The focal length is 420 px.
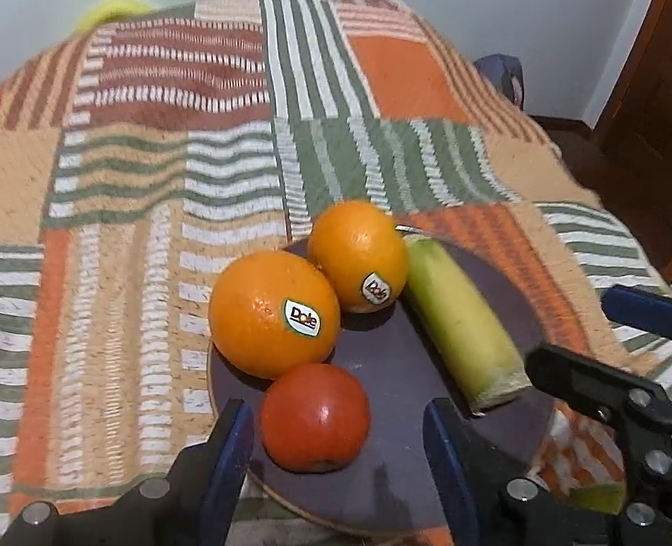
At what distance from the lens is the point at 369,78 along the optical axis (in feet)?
1.407

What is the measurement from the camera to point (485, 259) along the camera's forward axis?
0.294m

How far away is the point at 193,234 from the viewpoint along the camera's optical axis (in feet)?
0.888

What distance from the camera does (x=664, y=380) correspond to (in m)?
0.243

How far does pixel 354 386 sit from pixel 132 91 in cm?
32.9

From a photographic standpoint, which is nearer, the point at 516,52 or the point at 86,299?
the point at 86,299

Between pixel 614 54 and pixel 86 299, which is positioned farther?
pixel 614 54

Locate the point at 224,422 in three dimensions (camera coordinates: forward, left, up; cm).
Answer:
(10.2, 2.9, -3.9)

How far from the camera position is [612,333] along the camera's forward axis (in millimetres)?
262

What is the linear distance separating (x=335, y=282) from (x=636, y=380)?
150mm

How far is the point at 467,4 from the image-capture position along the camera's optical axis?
1.211 m

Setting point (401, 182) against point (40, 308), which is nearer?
point (40, 308)

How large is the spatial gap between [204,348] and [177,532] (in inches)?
6.37

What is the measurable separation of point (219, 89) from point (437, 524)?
0.404 meters

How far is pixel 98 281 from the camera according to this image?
25.3cm

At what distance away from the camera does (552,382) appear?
0.130m

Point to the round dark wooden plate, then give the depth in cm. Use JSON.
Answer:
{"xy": [401, 477], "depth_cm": 18.5}

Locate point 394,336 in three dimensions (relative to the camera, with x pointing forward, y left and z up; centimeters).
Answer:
(24.3, -3.4, -3.7)

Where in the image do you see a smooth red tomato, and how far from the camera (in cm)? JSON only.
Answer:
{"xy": [316, 416], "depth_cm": 16.5}
